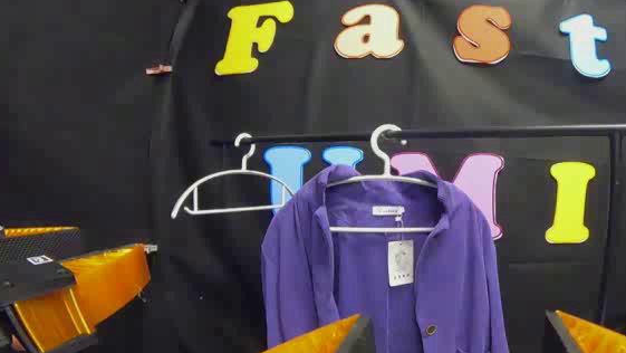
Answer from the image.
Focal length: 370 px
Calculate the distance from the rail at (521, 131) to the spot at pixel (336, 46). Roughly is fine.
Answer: Around 32 in, point to point.
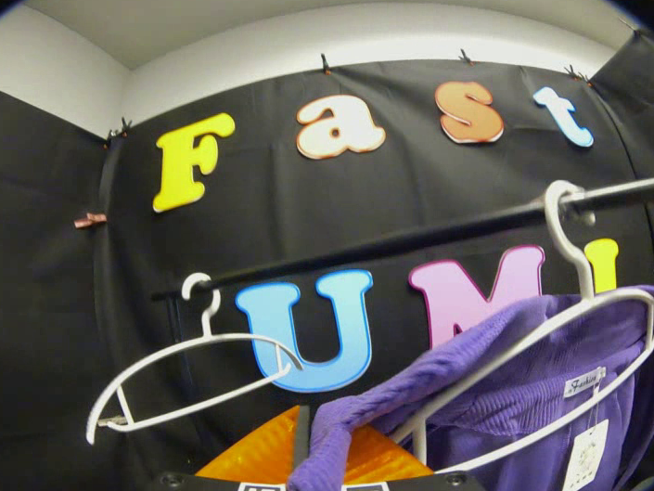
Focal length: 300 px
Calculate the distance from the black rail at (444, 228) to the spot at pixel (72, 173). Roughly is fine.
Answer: Around 45 in, point to point.
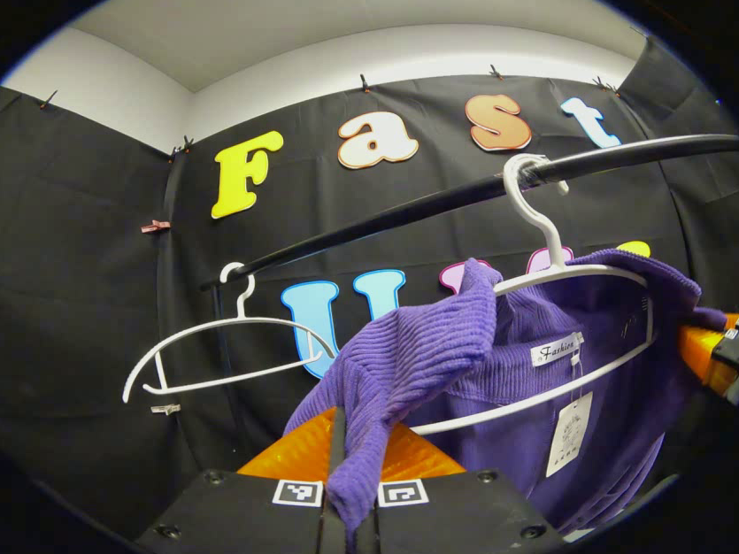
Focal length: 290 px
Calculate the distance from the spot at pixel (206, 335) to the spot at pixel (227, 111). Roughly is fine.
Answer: Around 55 in, point to point.
